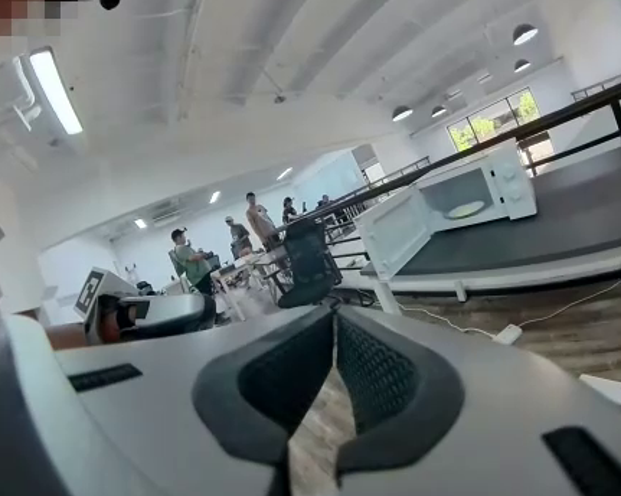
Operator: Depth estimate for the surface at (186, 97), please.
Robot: Around 262 cm.
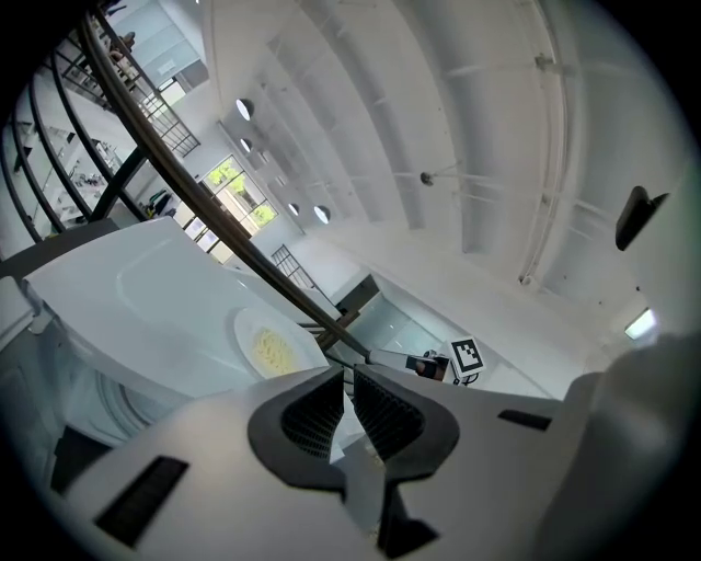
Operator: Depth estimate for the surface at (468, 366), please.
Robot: Around 21 cm.
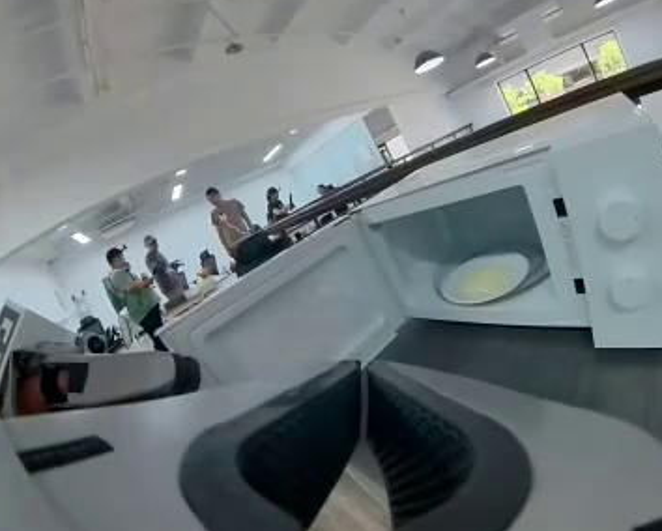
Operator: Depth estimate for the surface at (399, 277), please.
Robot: Around 55 cm.
